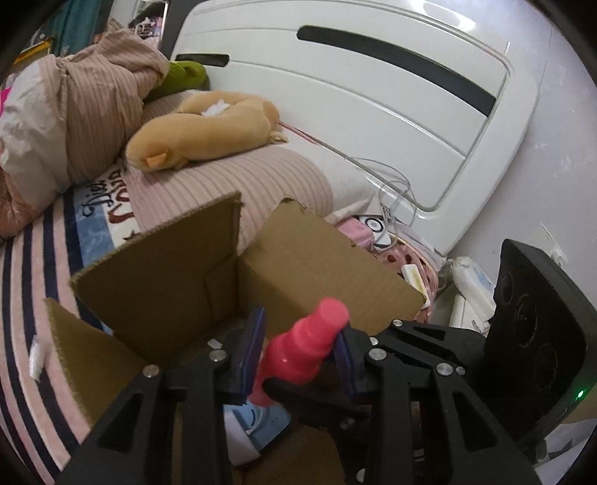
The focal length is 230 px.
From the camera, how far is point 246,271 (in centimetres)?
20.3

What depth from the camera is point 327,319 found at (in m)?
0.095

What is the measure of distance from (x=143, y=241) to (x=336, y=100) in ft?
1.747

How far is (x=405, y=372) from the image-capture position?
6.6 centimetres

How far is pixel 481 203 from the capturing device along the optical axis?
353mm

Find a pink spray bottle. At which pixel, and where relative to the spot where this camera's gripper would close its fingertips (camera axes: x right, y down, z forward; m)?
(302, 354), offset (0.003, 0.014, -0.029)

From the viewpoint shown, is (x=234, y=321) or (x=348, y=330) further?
(x=234, y=321)

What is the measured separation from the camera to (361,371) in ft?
0.242

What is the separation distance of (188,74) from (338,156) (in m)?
0.573

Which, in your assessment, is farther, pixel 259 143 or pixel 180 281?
pixel 259 143

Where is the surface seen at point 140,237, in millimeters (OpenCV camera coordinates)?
(-90, -9, 108)

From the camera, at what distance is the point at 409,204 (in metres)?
0.458

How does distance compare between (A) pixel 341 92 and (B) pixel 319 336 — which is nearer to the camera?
(B) pixel 319 336

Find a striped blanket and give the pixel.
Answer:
(30, 299)

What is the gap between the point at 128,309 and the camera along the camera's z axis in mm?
125

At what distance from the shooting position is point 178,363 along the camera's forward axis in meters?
0.211

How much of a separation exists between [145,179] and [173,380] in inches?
15.98

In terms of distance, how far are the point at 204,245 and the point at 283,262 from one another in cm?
6.4

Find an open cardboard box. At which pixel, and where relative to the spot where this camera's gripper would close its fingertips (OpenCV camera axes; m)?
(161, 284), offset (-0.097, -0.012, 0.011)

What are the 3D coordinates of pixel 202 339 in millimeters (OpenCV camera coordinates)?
(-110, 100, 233)
